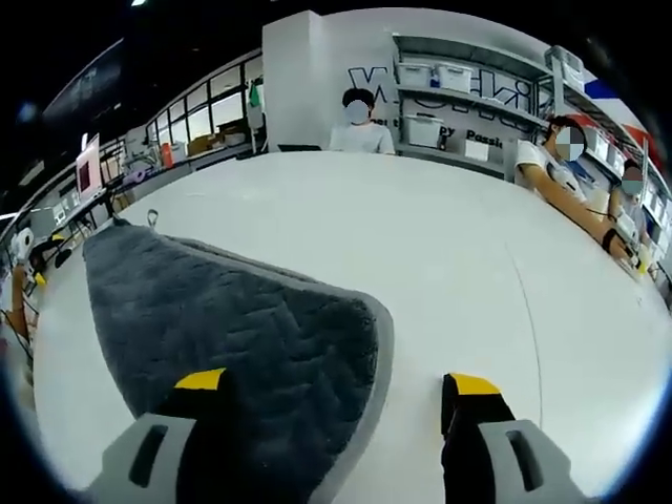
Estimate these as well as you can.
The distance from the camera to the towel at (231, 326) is 136 mm.
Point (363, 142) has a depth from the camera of 1336 mm.
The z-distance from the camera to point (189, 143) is 2114 mm.
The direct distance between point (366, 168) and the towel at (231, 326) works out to 532 mm.
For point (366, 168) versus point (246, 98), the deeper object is point (246, 98).
